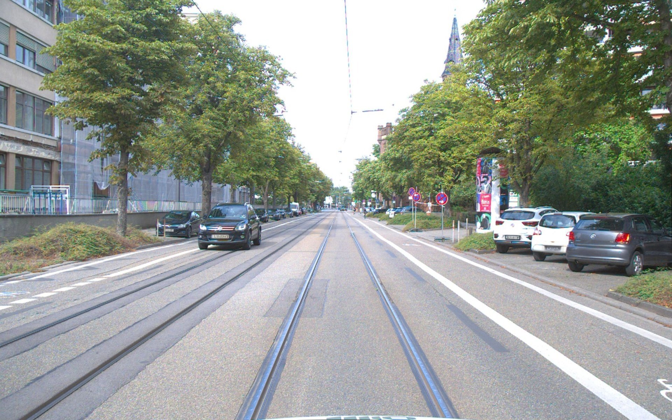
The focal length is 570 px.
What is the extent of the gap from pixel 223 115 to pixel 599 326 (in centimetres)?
2925

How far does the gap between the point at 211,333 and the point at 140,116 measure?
1686 centimetres

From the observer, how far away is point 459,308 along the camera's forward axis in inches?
349

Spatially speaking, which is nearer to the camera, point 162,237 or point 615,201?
point 615,201

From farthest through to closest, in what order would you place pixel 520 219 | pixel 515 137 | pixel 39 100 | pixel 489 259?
pixel 39 100, pixel 515 137, pixel 520 219, pixel 489 259

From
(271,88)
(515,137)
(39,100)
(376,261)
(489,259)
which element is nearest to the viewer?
(376,261)

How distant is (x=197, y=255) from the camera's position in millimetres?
17918

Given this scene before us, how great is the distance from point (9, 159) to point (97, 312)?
3465 cm

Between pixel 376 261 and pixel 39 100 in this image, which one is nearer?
pixel 376 261

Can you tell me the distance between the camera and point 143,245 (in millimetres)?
22445

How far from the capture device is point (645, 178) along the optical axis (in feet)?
84.5

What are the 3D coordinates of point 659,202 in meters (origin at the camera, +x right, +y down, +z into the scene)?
(12.11, -0.16, 21.52)

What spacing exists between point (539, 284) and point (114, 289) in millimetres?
8591

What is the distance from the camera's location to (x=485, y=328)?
7427 mm

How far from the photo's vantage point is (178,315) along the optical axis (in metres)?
7.87

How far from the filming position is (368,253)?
1936 centimetres

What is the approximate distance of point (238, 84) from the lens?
1375 inches

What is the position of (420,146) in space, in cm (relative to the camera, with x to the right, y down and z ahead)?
(571, -415, 4105)

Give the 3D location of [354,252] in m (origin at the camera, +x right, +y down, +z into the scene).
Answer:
(0.46, 1.52, 19.73)

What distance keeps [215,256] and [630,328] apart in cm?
1284

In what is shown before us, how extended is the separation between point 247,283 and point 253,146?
114ft

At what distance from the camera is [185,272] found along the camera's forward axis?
1322 cm

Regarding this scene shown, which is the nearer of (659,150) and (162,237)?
(659,150)
